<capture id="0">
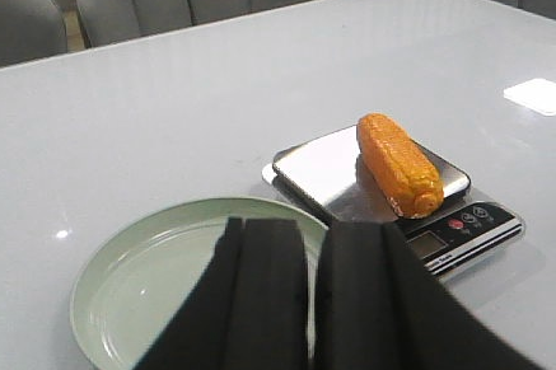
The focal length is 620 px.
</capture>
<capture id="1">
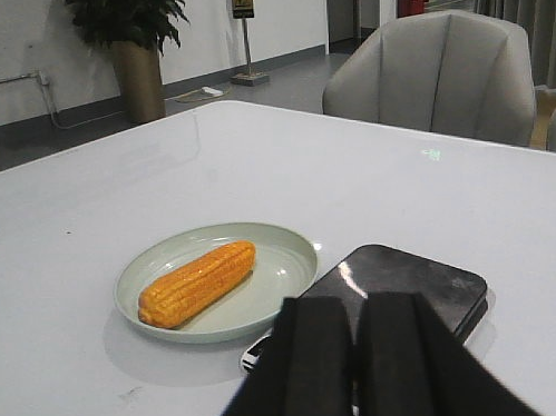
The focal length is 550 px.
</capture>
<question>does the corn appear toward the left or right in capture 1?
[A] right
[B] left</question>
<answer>[B]</answer>
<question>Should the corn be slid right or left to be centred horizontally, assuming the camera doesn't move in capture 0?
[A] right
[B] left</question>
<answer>[B]</answer>
